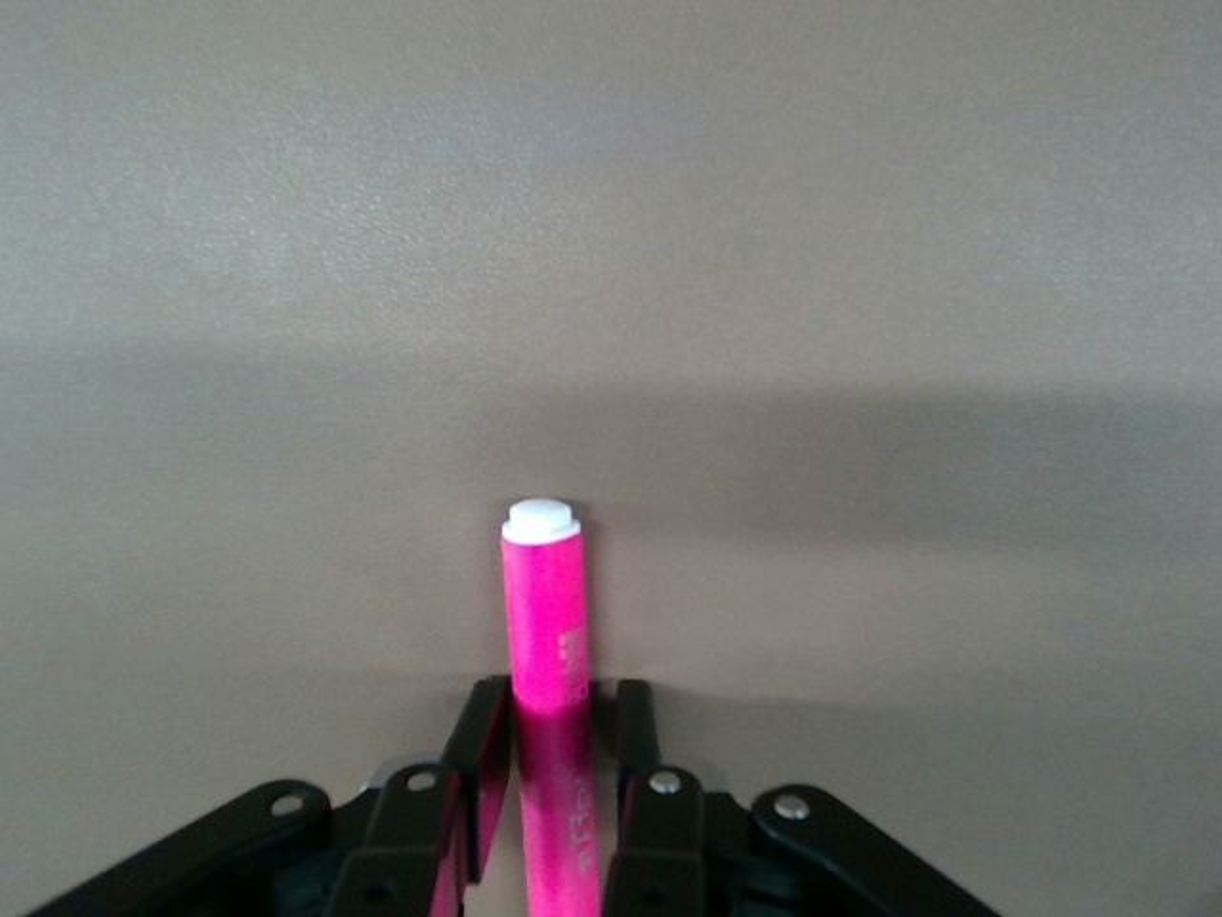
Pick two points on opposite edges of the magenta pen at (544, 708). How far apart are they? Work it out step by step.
Actual span ≈ 1.4 cm
Edge pixels: (515, 710), (588, 706)
Span in pixels = √((588 − 515)² + (710 − 706)²) = 73 px
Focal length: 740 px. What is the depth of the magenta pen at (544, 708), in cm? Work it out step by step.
Depth = focal length × actual span ÷ span in pixels = 740 × 1.4 ÷ 73 = 14.2 cm
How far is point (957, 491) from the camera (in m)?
0.14
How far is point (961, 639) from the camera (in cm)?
14.9
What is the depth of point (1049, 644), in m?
0.15
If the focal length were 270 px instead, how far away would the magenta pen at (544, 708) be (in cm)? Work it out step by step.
Depth = focal length × actual span ÷ span in pixels = 270 × 1.4 ÷ 73 = 5.2 cm
